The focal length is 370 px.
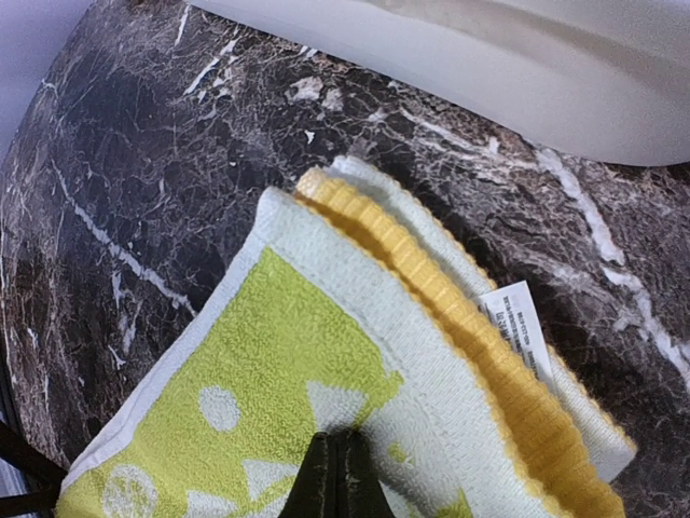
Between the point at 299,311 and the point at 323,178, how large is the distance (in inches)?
1.39

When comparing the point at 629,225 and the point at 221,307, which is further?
the point at 221,307

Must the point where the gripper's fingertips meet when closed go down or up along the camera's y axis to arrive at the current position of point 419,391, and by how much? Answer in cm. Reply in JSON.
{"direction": "up", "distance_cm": 2.2}

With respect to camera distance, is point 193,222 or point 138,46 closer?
point 193,222

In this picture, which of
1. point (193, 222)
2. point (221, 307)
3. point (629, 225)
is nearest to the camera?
point (629, 225)

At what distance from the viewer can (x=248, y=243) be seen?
0.337ft

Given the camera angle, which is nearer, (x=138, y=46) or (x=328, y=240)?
(x=328, y=240)

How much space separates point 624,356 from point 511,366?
0.115 ft

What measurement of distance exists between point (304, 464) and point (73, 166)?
0.869 ft

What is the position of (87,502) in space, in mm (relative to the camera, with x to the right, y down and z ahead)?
(-118, 116, 123)

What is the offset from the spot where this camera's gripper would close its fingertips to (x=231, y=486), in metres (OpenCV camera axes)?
(-0.033, 0.019, 0.005)

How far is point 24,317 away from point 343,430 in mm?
296

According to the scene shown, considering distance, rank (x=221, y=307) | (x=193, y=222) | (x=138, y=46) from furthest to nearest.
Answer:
(x=138, y=46) → (x=193, y=222) → (x=221, y=307)

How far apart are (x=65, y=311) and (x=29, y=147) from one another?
0.889ft

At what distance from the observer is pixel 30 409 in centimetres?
20.6

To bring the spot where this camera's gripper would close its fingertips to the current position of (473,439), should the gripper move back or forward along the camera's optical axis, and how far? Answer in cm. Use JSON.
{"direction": "back", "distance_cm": 2.4}

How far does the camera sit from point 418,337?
0.262ft

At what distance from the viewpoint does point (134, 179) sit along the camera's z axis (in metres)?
0.174

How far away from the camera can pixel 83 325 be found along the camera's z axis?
6.92 inches

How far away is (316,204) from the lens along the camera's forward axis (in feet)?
0.314

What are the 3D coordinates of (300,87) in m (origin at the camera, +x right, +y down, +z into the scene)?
(-0.014, -0.067, 0.133)

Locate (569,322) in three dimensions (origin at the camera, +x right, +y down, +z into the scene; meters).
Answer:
(0.060, 0.016, 0.080)

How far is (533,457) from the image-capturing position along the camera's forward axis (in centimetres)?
6.7

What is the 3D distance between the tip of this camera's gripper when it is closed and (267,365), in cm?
3.0

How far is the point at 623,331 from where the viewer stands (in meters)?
0.073

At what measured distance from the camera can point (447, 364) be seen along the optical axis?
76mm

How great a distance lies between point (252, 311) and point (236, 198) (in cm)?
5.4
